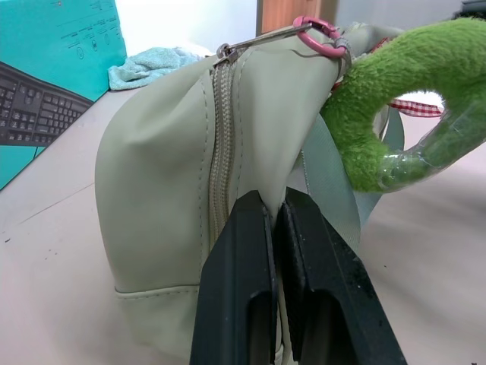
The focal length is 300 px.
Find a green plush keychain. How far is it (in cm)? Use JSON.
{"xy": [439, 57], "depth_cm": 10.4}
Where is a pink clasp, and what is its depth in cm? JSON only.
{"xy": [331, 52], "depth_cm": 10.5}
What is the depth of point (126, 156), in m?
0.107
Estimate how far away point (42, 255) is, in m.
0.237
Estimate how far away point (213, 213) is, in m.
0.114
